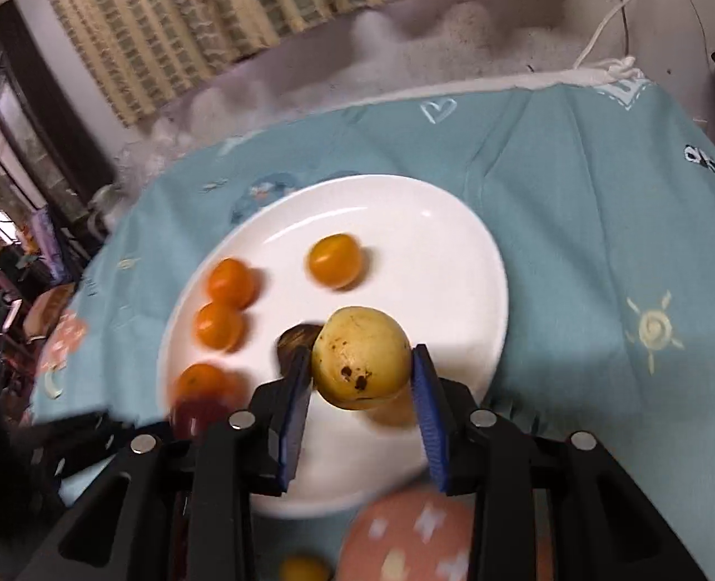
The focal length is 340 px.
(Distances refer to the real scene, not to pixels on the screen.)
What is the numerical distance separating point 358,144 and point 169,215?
1.001ft

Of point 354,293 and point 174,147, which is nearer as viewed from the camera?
point 354,293

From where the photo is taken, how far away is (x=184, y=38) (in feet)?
2.09

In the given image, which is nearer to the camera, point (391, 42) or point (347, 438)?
point (347, 438)

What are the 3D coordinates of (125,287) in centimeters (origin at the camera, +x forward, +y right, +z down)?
(38.8, -31.5, 0.1)

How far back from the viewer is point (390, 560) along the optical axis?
136 mm

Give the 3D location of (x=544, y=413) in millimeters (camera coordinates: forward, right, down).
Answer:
(145, 93, 63)

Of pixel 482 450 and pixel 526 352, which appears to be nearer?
pixel 482 450

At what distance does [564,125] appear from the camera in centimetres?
25.0

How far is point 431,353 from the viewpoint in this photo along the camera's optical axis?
0.19 meters

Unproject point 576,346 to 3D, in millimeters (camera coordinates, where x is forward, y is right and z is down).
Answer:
(155, 118, 32)

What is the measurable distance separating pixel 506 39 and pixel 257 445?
0.94m

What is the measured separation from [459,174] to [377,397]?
21.8 centimetres

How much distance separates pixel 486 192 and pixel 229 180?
344 mm

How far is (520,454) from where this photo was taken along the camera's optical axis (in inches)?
2.54

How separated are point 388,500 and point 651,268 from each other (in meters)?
0.21

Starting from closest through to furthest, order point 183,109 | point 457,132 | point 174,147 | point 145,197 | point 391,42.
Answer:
point 457,132
point 145,197
point 391,42
point 183,109
point 174,147

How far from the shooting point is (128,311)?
354mm

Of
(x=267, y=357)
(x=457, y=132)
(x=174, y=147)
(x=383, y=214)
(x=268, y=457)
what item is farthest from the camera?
(x=174, y=147)

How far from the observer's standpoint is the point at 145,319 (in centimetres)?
33.0

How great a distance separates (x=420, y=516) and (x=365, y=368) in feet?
0.34

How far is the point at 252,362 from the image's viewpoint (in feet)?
0.79

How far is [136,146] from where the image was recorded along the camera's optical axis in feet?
3.26
